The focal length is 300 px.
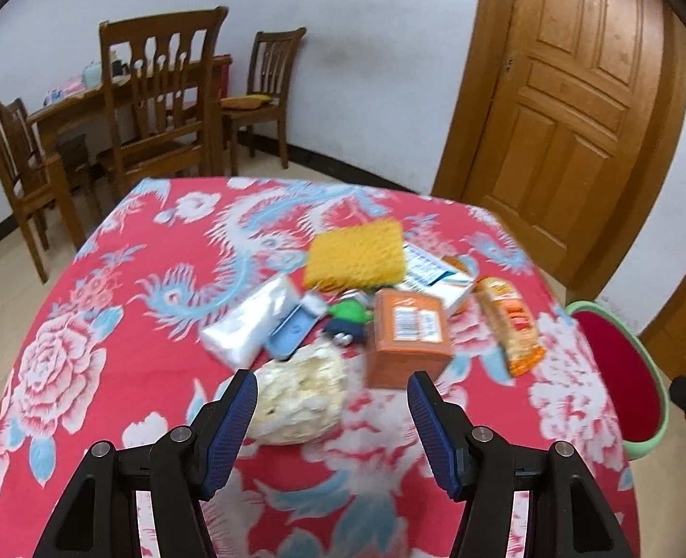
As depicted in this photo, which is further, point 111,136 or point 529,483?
point 111,136

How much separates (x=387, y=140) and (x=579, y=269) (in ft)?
4.018

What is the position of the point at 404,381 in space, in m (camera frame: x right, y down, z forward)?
(0.039, 0.063, 0.173)

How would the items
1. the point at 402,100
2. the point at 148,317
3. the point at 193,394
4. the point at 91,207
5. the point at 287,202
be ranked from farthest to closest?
1. the point at 402,100
2. the point at 91,207
3. the point at 287,202
4. the point at 148,317
5. the point at 193,394

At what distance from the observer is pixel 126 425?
132mm

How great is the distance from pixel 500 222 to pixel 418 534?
42.5cm

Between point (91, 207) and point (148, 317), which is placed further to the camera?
point (91, 207)

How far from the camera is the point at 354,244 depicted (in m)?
0.234

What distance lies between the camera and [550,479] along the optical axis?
1.94 inches

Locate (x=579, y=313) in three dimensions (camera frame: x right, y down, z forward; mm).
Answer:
(349, 44, 330)

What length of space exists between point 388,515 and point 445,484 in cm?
9.3

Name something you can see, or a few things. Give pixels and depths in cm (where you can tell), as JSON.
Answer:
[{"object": "orange box", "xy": [409, 337], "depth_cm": 15.5}, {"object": "snack packet", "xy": [509, 325], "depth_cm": 21.7}, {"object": "dining table", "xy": [79, 110]}, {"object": "red flowered tablecloth", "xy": [103, 383], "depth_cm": 14.7}, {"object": "white box", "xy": [437, 273], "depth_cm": 22.4}, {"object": "crumpled paper ball", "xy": [301, 402], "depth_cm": 12.5}]

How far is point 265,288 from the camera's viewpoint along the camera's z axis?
196 millimetres

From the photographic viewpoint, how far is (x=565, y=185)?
1.103 meters

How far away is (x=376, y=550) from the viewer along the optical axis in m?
0.106

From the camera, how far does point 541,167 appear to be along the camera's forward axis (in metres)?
1.157

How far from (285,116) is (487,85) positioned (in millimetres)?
1131

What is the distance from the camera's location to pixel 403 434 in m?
0.162
